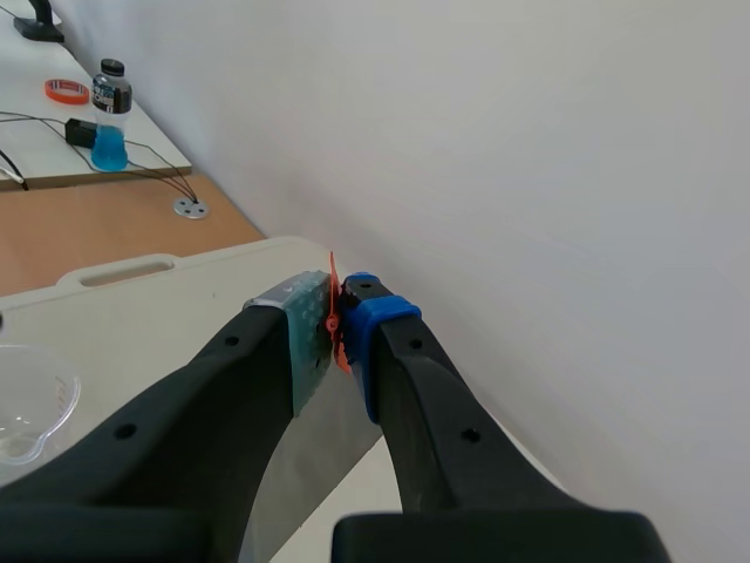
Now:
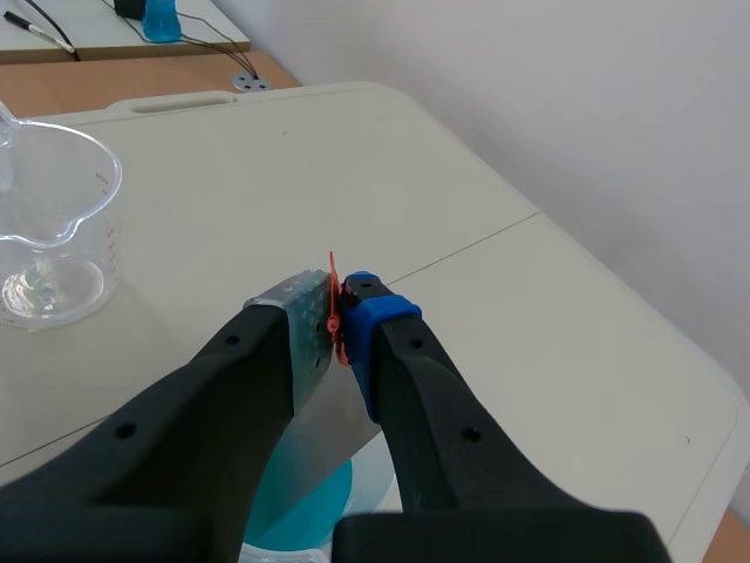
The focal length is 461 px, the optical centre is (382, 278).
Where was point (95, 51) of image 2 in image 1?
[44, 180]
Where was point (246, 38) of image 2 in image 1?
[188, 162]
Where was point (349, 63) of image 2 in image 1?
[280, 197]
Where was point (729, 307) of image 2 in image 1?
[580, 426]
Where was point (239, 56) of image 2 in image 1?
[180, 181]
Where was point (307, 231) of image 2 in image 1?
hidden
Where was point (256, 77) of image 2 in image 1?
[195, 202]
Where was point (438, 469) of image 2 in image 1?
on the gripper
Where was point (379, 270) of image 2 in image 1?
hidden
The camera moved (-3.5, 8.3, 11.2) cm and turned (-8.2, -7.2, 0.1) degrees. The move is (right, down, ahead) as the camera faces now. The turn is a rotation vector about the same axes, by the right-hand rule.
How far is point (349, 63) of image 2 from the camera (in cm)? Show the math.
In image 1: (280, 197)
Lens distortion: small
With the camera's turn undone = (280, 197) rotated by (8.2, 7.2, -0.1) degrees = (337, 129)
Disparity in y = 129 − 63 = 66 px
Pixels from centre = 129 − 278 = -149 px
Depth = (focal length × move down − pixels from centre × move ahead) ÷ disparity = (461 × 8.3 − (-149) × 11.2) ÷ 66 = (3826.3 − (-1668.8)) ÷ 66 = 5495.1 ÷ 66 = 83.3 cm
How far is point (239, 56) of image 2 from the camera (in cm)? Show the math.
In image 1: (180, 181)
Lens distortion: small
With the camera's turn undone = (180, 181) rotated by (8.2, 7.2, -0.1) degrees = (239, 116)
Disparity in y = 116 − 56 = 60 px
Pixels from centre = 116 − 278 = -162 px
Depth = (focal length × move down − pixels from centre × move ahead) ÷ disparity = (461 × 8.3 − (-162) × 11.2) ÷ 60 = (3826.3 − (-1814.4)) ÷ 60 = 5640.7 ÷ 60 = 94.0 cm
